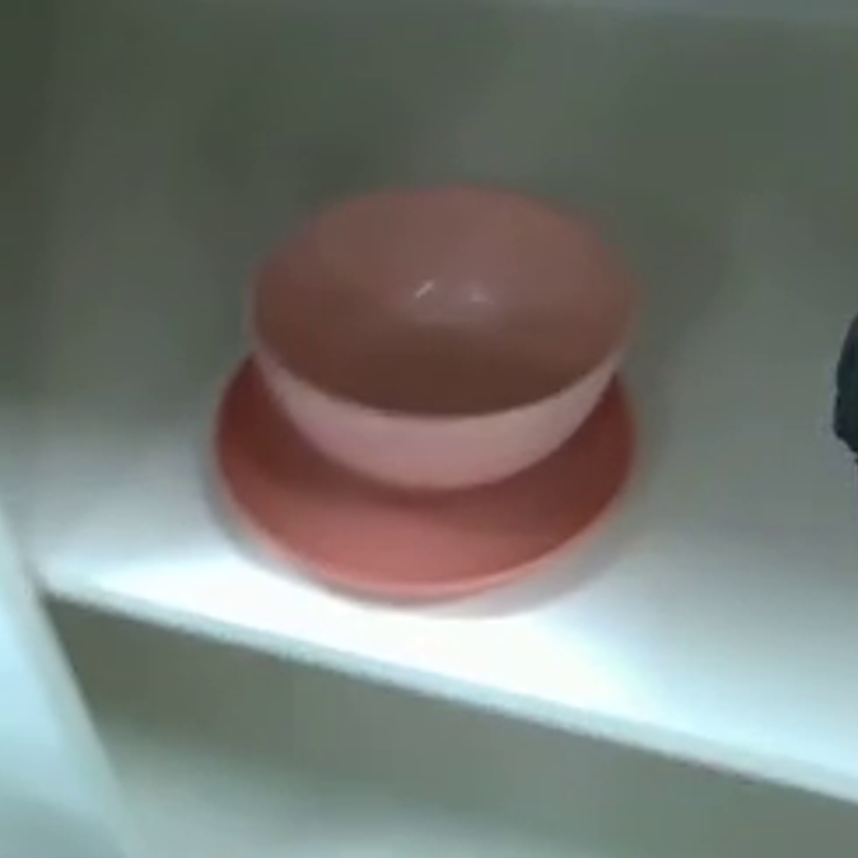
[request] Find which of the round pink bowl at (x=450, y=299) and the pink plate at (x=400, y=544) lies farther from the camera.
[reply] The round pink bowl.
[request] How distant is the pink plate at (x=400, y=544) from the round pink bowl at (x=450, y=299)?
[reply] 11.4 cm.
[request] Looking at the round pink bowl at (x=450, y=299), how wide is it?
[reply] 13.4 cm.
